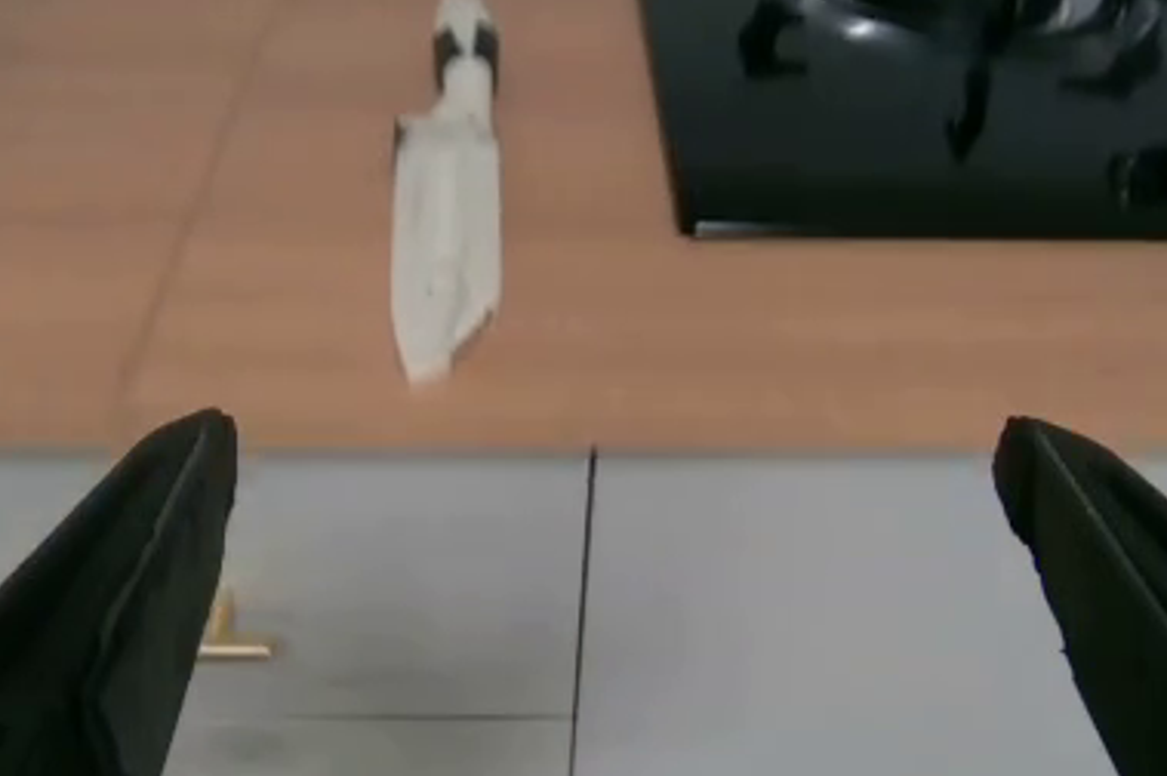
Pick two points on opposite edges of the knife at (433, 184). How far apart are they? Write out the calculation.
Physical size ≈ 4.3 cm
Edge pixels: (392, 184), (500, 184)
Size in pixels = 500 - 392 = 108 px
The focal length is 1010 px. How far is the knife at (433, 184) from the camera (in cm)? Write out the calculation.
Depth = focal length · physical size / size in pixels = 1010 · 4.3 / 108 = 40.2 cm
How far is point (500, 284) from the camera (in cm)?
35.8
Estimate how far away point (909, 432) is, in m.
0.343
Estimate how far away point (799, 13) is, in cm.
51.5
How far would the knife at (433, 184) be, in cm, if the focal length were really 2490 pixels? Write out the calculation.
Depth = focal length · physical size / size in pixels = 2490 · 4.3 / 108 = 99.1 cm
